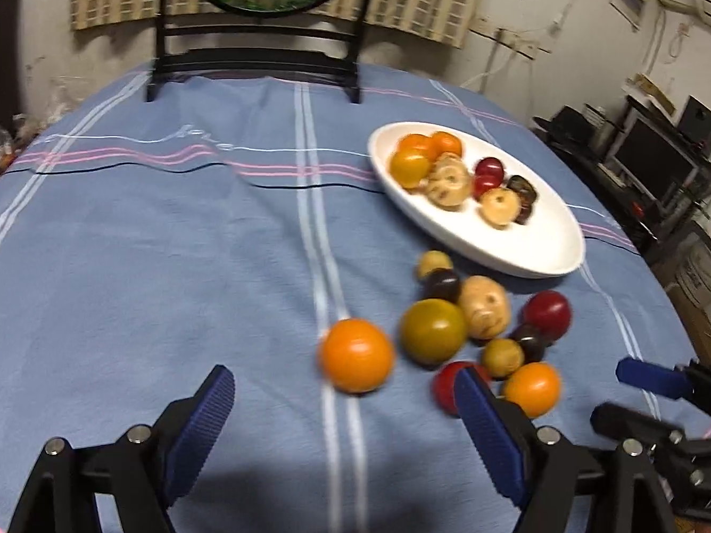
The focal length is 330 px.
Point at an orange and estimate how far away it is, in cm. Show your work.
Position in the image: (356, 354)
Edge pixels: (325, 337), (387, 377)
Span in pixels = √((387 − 325)² + (377 − 337)²) = 74 px
Physical span ≈ 3.7 cm
Distance = focal length × physical span ÷ span in pixels = 330 × 3.7 ÷ 74 = 16.5 cm
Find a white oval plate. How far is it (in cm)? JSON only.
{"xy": [542, 248], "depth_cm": 30.2}
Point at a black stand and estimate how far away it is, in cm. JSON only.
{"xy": [170, 66], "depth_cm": 41.0}
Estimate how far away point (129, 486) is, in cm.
5.0
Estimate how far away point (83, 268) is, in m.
0.179
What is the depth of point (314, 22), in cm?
88.1
